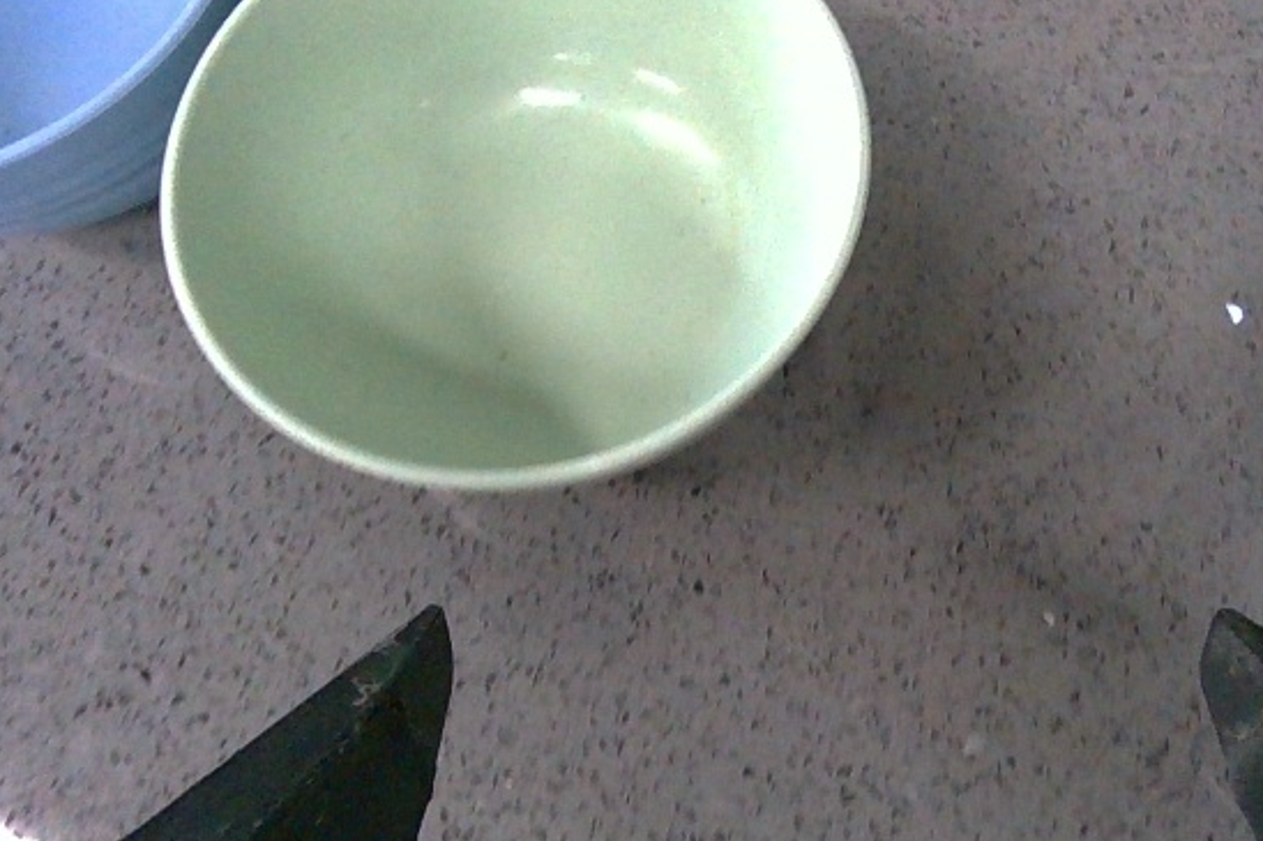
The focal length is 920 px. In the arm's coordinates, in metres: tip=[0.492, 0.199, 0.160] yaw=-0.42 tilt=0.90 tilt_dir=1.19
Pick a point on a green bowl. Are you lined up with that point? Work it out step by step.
Green bowl: pixel (512, 167)
Where the gripper would land, going straight down: (785, 708)
Gap right in the image ≈ -0.067 m
Gap up in the image ≈ 0.129 m
Image right, in the arm's axes = (cos(yaw), sin(yaw)) = (cos(-0.42), sin(-0.42)) = (0.913, -0.408)
Image up, in the arm's axes = (-sin(yaw), cos(yaw)) = (0.408, 0.913)
Move = gap right · image right + gap up · image up = -0.067 · (0.913, -0.408) + 0.129 · (0.408, 0.913) = (-0.009, 0.145) m
Goal = tip + move = (0.492, 0.199) + (-0.009, 0.145) = (0.483, 0.344) m
Distance to move = √((-0.009)² + 0.145²) = 0.145 m
Lined up (within 0.02 m)? 0.145 ≥ 0.02, so no
